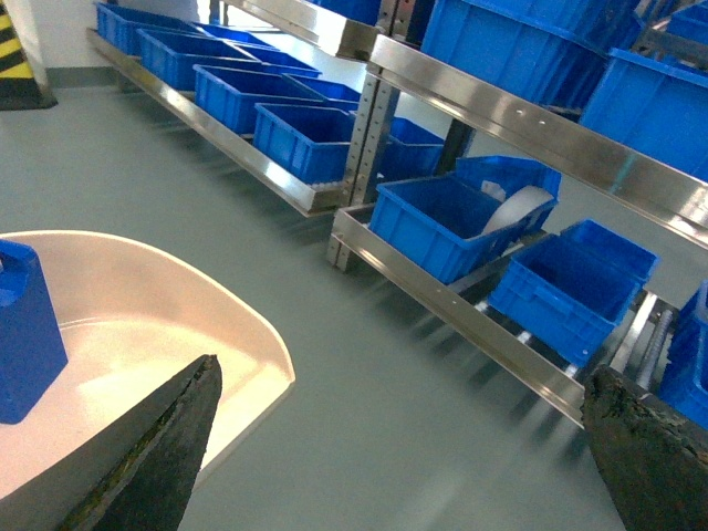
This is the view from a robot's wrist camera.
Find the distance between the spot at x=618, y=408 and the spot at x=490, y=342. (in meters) 1.190 m
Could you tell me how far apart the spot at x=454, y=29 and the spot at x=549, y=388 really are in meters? 0.917 m
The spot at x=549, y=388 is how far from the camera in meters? 1.154 m
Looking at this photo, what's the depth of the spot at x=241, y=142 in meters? 1.688 m
